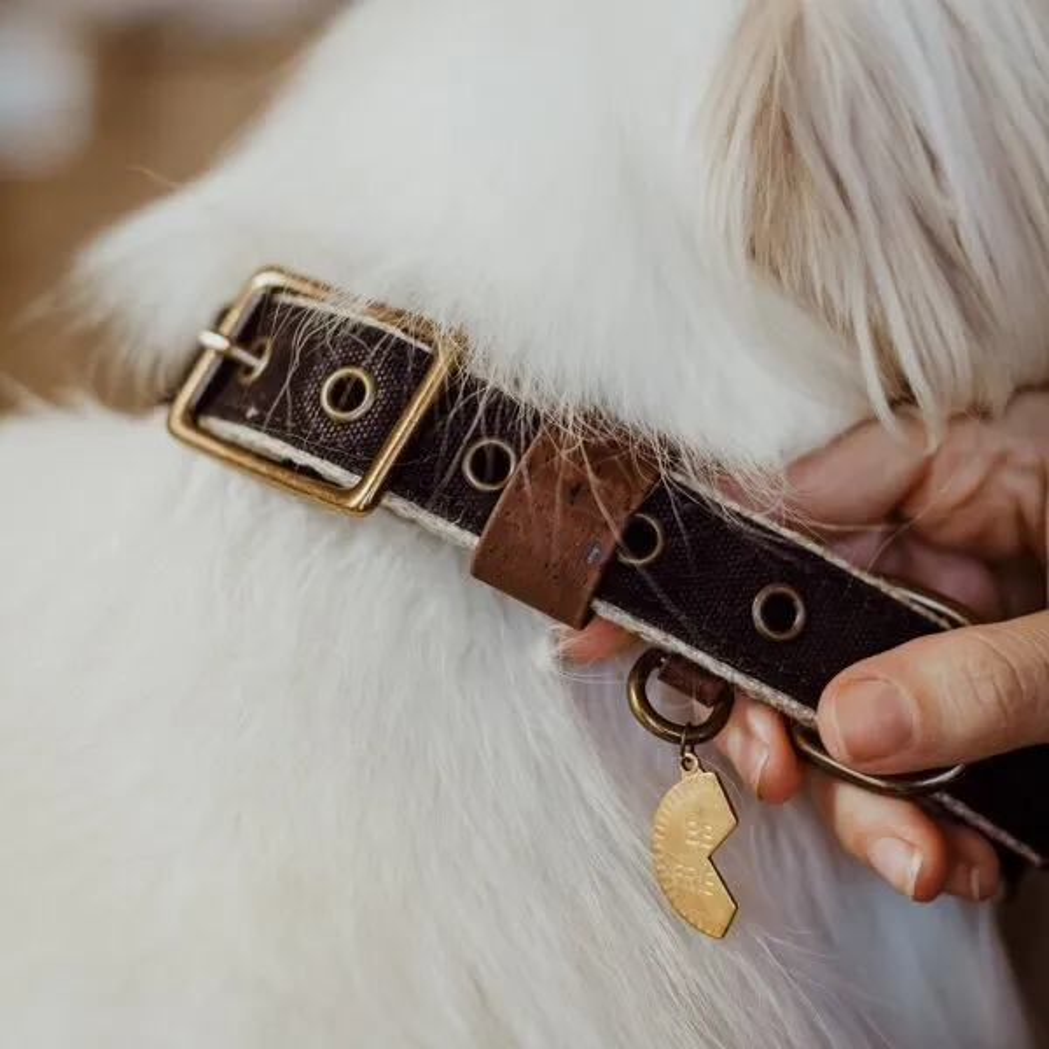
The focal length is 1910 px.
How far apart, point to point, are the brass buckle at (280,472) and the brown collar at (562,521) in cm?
5 cm.
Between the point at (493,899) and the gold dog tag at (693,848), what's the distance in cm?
4 cm.
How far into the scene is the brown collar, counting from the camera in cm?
34 cm.
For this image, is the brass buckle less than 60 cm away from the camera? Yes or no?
Yes.
